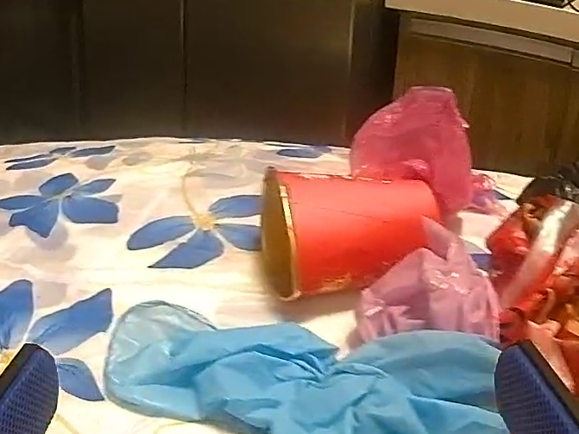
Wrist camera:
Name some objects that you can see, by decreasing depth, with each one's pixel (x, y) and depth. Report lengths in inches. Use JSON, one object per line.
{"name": "pink plastic bag", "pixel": [422, 135], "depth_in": 13.5}
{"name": "red paper cup", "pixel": [321, 234], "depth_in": 9.7}
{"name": "pink plastic bag", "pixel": [438, 286], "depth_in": 7.9}

